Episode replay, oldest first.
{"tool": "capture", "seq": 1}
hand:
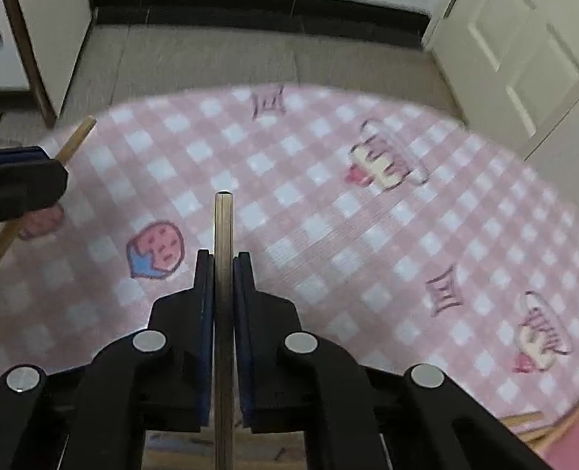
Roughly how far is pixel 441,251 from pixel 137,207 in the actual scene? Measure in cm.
16.6 cm
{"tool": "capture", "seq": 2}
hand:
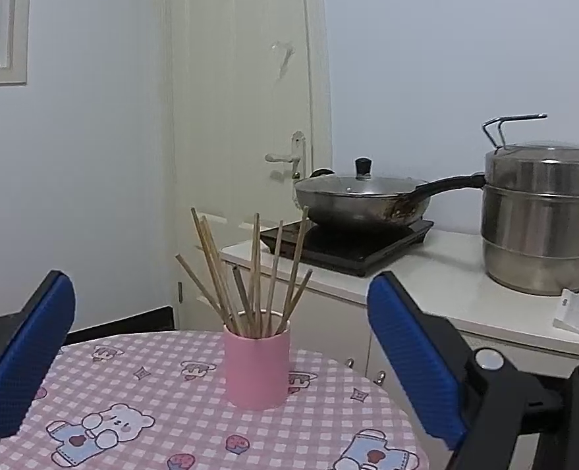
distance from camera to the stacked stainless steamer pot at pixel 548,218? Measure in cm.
56.1 cm
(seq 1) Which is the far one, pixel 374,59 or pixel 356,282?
pixel 374,59
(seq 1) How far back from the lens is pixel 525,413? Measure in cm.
18.8 cm
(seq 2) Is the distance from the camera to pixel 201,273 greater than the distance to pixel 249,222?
yes
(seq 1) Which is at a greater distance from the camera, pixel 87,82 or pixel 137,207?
pixel 87,82
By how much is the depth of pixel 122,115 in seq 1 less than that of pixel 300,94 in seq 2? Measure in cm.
105.9 cm
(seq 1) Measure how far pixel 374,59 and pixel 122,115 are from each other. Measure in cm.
138.3 cm
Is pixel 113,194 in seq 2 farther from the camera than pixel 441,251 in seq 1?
yes
